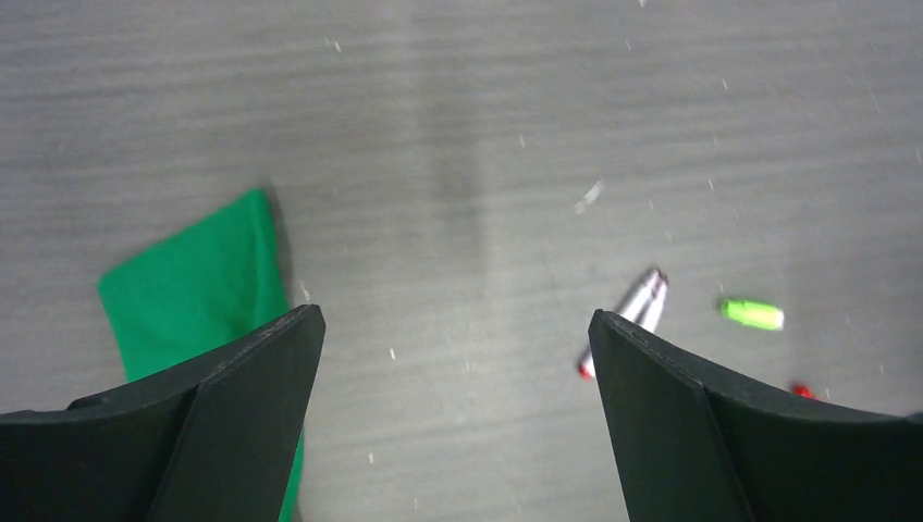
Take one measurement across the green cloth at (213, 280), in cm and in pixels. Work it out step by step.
Actual span ≈ 10.2 cm
Edges: (114, 334), (276, 247)
Span in pixels = √((276 - 114)² + (334 - 247)²) = 184 px
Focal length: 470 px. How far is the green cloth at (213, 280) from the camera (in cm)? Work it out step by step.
Distance = focal length · actual span / span in pixels = 470 · 10.2 / 184 = 26.1 cm
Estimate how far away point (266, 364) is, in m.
0.106
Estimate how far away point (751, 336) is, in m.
0.325
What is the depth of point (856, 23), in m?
0.298
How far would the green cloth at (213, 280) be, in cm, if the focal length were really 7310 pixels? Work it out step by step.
Distance = focal length · actual span / span in pixels = 7310 · 10.2 / 184 = 405.2 cm
